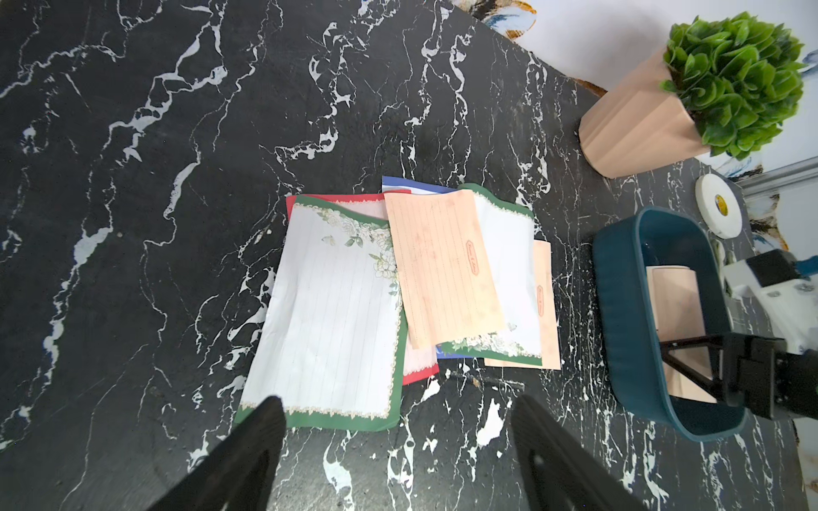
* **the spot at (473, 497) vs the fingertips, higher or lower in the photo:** lower
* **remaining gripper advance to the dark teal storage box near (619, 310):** 20.3 cm
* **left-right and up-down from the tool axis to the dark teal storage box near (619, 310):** 25.5 cm right / 12.0 cm down
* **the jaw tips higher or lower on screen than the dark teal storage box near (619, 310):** lower
